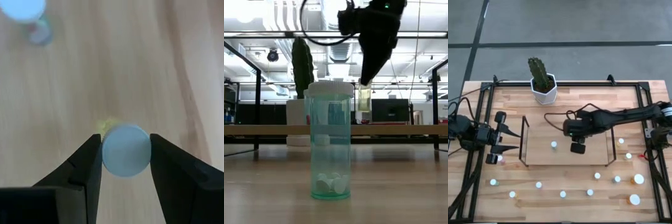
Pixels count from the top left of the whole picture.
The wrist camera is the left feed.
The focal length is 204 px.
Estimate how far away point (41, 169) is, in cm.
18.1
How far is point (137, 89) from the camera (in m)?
0.193
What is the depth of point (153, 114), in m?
0.195
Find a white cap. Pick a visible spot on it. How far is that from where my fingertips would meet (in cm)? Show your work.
Where the fingertips would meet: at (130, 145), depth ≈ 10.9 cm
White cap: at (125, 150), depth ≈ 9.8 cm
Ahead = object depth − fingertip depth = 9.8 − 10.9 = -1.1 cm
Right of the fingertips ≈ -0.3 cm
Down from the fingertips ≈ 0.1 cm
Distance = √(ahead² + right² + down²) = √((-1.1)² + (-0.3)² + 0.1²) = 1.1 cm
